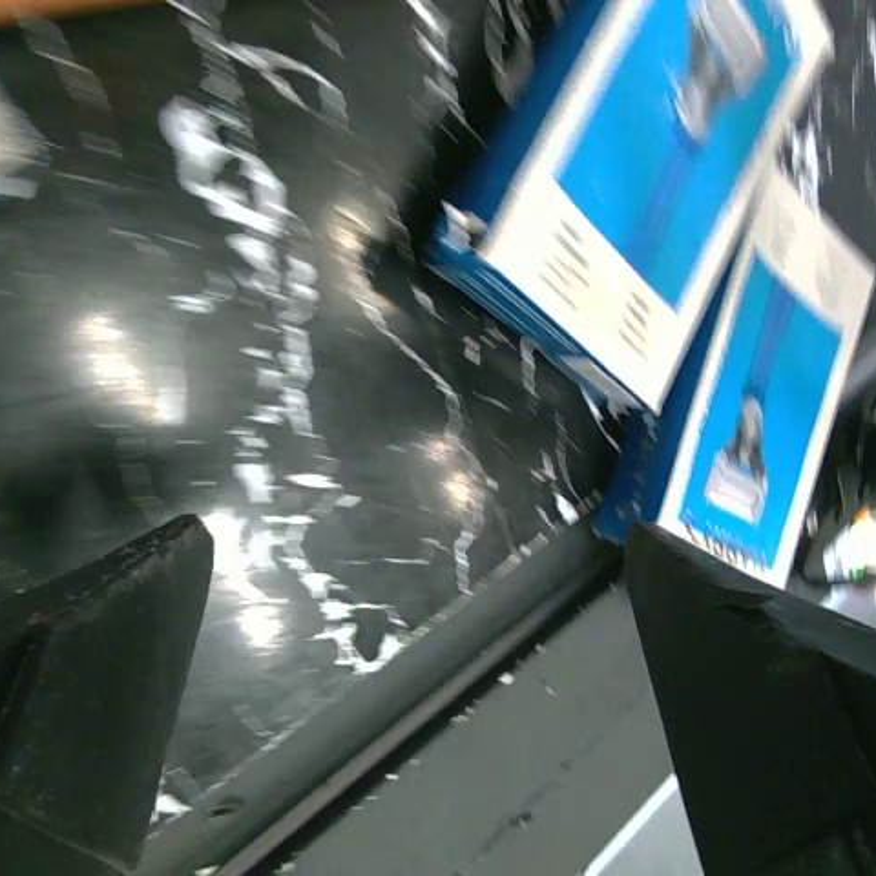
Q: Let me know the depth of the box located at 594,227. Write numbers in words.
A: Twenty-six centimetres.
Q: Does the end effector have to travel left to line up with the box located at 594,227? Reply YES or NO.
A: NO.
